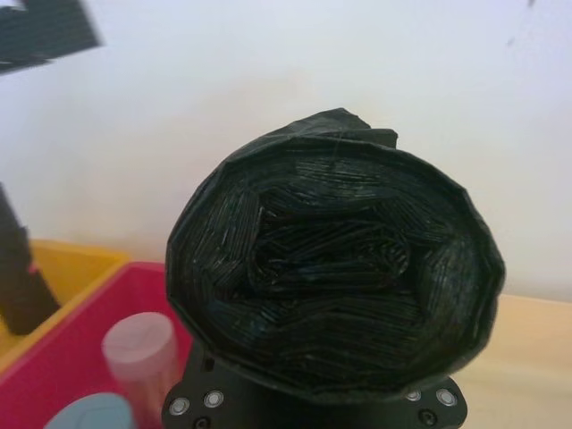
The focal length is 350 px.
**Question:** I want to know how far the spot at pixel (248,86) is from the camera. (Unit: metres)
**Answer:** 0.314 metres, roughly.

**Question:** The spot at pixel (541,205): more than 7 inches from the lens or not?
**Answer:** yes

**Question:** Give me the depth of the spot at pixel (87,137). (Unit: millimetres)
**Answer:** Roughly 386 millimetres from the viewpoint.

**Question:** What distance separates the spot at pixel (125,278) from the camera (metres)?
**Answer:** It's roughly 0.359 metres from the lens.

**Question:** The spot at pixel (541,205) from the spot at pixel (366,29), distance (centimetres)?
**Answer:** That's roughly 20.4 centimetres.

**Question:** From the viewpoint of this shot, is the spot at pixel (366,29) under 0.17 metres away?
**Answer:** no

